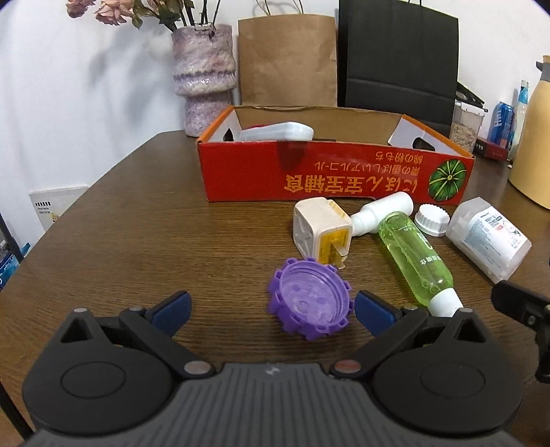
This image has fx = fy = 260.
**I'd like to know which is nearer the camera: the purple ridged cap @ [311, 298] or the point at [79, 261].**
It looks like the purple ridged cap @ [311, 298] is nearer.

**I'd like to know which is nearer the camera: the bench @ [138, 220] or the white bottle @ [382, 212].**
It looks like the white bottle is nearer.

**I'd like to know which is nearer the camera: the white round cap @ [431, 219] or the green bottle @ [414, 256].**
It looks like the green bottle is nearer.

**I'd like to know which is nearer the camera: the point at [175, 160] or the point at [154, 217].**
It looks like the point at [154, 217] is nearer.

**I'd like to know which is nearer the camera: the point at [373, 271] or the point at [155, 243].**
It looks like the point at [373, 271] is nearer.

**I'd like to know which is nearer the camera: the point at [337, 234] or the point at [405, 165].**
It looks like the point at [337, 234] is nearer.

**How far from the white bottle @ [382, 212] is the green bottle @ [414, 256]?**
It's about 6.2 cm.

